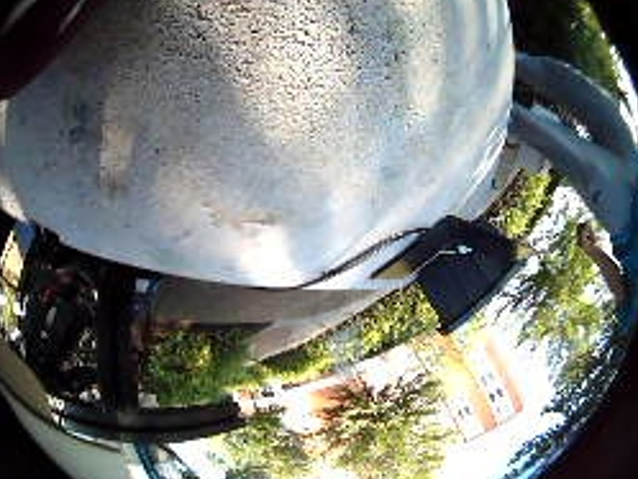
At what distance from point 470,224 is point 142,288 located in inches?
31.92

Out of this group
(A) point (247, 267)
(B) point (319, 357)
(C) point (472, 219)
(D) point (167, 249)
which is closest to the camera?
(D) point (167, 249)

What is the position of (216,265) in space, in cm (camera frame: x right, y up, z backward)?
(-11.2, -3.2, -19.8)

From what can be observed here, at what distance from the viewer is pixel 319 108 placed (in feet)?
0.350

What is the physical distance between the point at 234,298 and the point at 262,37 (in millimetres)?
1518

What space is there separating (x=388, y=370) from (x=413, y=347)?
1.156 meters

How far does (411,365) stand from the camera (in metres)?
5.434

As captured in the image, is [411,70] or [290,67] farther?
[411,70]

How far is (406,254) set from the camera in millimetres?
448

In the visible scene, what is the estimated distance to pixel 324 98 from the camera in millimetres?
102

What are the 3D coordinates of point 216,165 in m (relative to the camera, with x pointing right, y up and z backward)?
(-0.067, 0.047, -0.108)

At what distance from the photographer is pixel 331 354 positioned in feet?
14.898

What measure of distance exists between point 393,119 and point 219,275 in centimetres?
24.9

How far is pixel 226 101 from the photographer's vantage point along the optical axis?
80 mm

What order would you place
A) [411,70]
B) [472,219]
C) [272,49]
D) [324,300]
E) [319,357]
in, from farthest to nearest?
[319,357]
[324,300]
[472,219]
[411,70]
[272,49]

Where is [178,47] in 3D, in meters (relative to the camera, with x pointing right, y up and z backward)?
(-0.065, 0.087, -0.046)

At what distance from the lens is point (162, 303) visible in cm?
104.9

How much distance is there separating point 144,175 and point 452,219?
0.511 metres

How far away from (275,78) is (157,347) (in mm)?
2030

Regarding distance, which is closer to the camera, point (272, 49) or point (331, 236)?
point (272, 49)

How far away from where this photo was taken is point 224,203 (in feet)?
0.447

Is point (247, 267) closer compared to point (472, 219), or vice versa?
point (247, 267)

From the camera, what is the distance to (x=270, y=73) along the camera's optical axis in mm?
77
